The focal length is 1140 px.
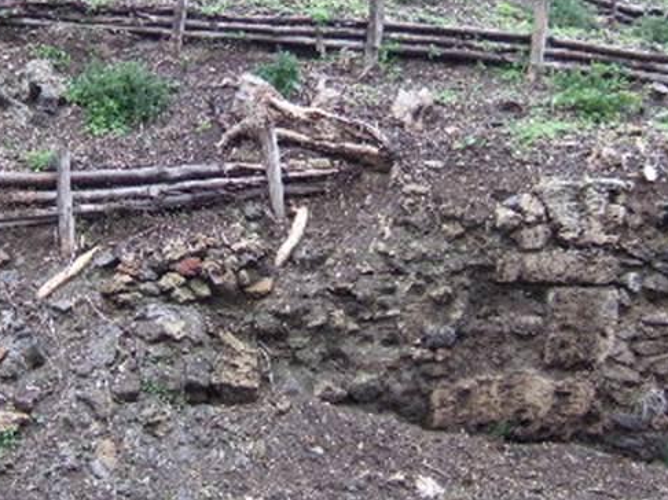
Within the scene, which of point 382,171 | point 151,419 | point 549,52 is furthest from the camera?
point 549,52

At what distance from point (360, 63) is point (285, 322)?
336 centimetres

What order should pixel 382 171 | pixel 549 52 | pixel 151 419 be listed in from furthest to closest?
1. pixel 549 52
2. pixel 382 171
3. pixel 151 419

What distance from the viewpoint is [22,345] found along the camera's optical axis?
6.84 meters

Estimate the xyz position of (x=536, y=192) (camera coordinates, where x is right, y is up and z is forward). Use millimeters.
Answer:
(1327, 385, 7701)

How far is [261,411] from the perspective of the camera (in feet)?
23.1

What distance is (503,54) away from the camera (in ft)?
33.6

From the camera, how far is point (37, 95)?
28.7 ft

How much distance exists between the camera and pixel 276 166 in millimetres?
7694

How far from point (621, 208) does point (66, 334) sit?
366 cm

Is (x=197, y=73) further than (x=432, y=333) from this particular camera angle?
Yes

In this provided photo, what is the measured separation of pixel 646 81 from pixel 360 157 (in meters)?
3.35

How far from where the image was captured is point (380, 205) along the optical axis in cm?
780

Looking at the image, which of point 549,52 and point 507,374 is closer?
point 507,374

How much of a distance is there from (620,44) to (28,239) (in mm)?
6021

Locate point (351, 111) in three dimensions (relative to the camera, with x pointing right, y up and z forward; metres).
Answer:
(0.13, 1.03, 8.47)

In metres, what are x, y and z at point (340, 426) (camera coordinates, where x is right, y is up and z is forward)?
(0.03, -1.07, 7.10)

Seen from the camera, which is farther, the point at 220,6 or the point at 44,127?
the point at 220,6

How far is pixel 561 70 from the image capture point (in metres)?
10.1

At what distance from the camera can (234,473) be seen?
6.70 meters

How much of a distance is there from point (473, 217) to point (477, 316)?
66 cm

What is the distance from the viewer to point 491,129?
8.39m

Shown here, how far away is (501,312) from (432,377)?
62cm
